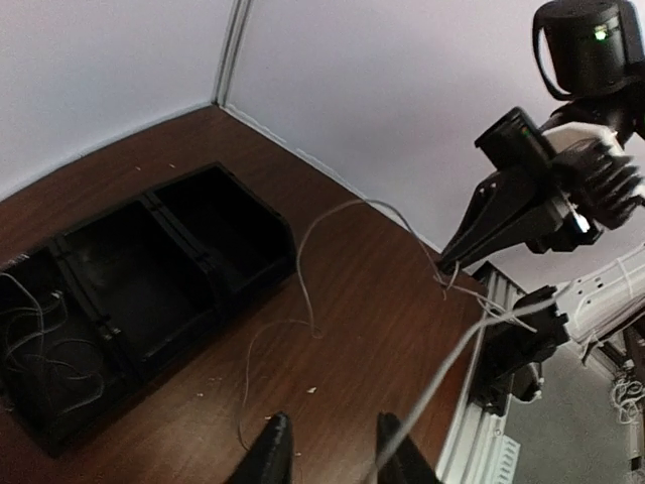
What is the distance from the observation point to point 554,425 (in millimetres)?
434

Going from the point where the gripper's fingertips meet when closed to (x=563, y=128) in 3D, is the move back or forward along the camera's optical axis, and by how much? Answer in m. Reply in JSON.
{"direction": "forward", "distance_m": 0.070}

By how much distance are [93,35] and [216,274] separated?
43.0cm

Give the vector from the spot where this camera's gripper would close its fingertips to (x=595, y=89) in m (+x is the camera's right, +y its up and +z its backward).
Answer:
(0.174, 0.160, -0.067)

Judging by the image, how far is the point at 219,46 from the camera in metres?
0.617

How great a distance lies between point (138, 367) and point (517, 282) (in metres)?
0.677

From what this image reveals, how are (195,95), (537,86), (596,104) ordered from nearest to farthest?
(596,104), (537,86), (195,95)

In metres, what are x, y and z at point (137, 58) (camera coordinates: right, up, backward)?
(-0.339, 0.338, -0.463)

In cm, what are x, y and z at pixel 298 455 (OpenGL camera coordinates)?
(-3.3, -21.0, -30.8)

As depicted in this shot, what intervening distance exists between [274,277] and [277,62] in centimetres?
47.6

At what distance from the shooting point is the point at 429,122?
55.1 cm

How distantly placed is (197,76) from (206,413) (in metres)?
0.649

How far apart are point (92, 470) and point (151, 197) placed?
30.2 cm

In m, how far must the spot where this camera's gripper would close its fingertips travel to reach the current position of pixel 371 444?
0.301

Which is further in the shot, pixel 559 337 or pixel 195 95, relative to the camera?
pixel 195 95

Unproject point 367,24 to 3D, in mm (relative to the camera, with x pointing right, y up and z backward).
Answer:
(64, 399, -503)

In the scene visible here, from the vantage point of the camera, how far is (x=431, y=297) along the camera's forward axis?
52.9 centimetres

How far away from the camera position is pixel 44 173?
402 millimetres

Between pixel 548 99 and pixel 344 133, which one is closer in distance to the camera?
pixel 548 99

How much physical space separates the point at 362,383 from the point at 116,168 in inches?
19.35

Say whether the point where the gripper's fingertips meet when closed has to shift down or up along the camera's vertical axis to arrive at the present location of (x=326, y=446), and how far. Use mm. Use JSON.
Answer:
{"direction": "down", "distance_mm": 155}

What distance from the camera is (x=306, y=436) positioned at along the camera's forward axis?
32.5 cm

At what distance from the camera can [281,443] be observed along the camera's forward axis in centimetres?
7.4

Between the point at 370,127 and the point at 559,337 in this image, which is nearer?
the point at 559,337

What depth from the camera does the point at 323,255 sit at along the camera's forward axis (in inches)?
19.90

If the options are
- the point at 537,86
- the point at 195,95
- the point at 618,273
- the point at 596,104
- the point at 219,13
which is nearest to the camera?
the point at 596,104

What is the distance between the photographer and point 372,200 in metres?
0.658
